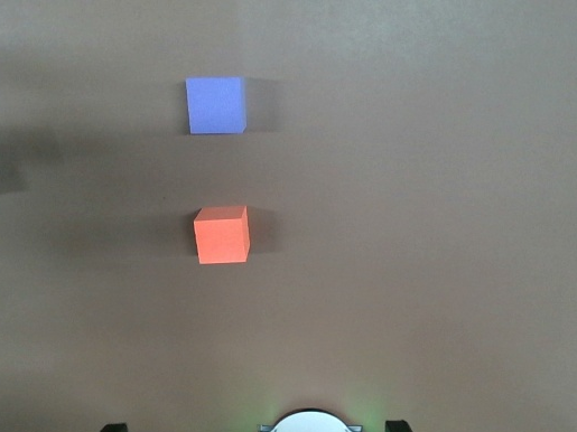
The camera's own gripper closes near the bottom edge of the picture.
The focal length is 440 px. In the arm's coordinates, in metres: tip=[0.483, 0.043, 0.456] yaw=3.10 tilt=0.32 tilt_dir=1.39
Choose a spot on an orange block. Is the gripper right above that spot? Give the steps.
Orange block: pixel (222, 235)
Where the gripper would land: (289, 171)
Offset right in the picture ≈ -0.084 m
Offset up in the picture ≈ -0.070 m
Picture right, in the arm's axes = (cos(yaw), sin(yaw)) = (cos(3.10), sin(3.10)) = (-0.999, 0.042)
Picture up, in the arm's axes = (-sin(yaw), cos(yaw)) = (-0.042, -0.999)
Move = offset right × picture right + offset up × picture up = -0.084 × (-0.999, 0.042) + (-0.070) × (-0.042, -0.999) = (0.087, 0.066) m
Target = tip + move = (0.483, 0.043) + (0.087, 0.066) = (0.570, 0.109) m
Length of the move = √(0.087² + 0.066²) = 0.109 m
Lined up (within 0.02 m)? 0.109 ≥ 0.02, so no
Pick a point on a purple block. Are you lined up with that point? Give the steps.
Purple block: pixel (215, 105)
Where the gripper would land: (289, 171)
Offset right in the picture ≈ -0.080 m
Offset up in the picture ≈ 0.088 m
Picture right, in the arm's axes = (cos(yaw), sin(yaw)) = (cos(3.10), sin(3.10)) = (-0.999, 0.042)
Picture up, in the arm's axes = (-sin(yaw), cos(yaw)) = (-0.042, -0.999)
Move = offset right × picture right + offset up × picture up = -0.080 × (-0.999, 0.042) + 0.088 × (-0.042, -0.999) = (0.076, -0.091) m
Target = tip + move = (0.483, 0.043) + (0.076, -0.091) = (0.559, -0.048) m
Length of the move = √(0.076² + (-0.091)²) = 0.119 m
Lined up (within 0.02 m)? 0.119 ≥ 0.02, so no
